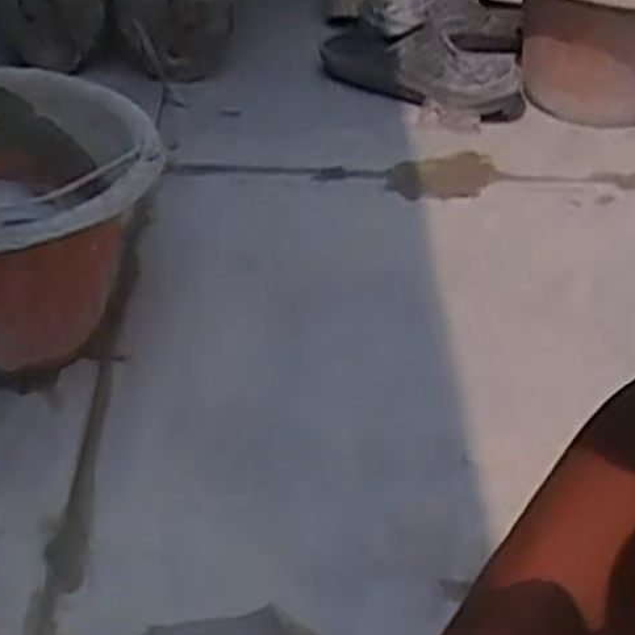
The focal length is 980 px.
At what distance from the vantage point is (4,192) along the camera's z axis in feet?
2.512

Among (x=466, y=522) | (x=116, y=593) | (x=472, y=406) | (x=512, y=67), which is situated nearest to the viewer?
(x=116, y=593)

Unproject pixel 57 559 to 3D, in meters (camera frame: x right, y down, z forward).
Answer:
(-0.161, 0.150, 0.594)

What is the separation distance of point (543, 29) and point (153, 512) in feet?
2.623

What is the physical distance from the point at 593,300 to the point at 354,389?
0.834 feet

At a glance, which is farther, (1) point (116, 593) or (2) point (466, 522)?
(2) point (466, 522)

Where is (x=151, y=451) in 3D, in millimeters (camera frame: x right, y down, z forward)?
(-117, 95, 684)

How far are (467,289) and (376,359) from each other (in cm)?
13.3

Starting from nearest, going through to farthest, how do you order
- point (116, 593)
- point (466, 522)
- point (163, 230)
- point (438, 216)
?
1. point (116, 593)
2. point (466, 522)
3. point (163, 230)
4. point (438, 216)

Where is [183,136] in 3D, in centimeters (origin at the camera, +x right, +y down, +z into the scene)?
(-14.3, -19.3, 104.7)

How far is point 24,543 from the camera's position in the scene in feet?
1.969

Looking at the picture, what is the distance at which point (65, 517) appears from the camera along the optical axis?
624mm

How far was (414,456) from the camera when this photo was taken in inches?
28.16

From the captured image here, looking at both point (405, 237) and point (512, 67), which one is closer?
point (405, 237)

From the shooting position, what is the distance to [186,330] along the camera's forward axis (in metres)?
0.792

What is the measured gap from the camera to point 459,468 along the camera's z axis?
2.330 feet

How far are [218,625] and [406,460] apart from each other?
0.200m

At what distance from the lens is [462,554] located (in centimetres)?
63.5

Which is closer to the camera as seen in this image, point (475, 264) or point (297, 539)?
point (297, 539)

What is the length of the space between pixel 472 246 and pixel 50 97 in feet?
1.311

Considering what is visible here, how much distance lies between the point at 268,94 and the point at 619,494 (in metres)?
0.882

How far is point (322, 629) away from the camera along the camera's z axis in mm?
573

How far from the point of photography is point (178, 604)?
583 mm
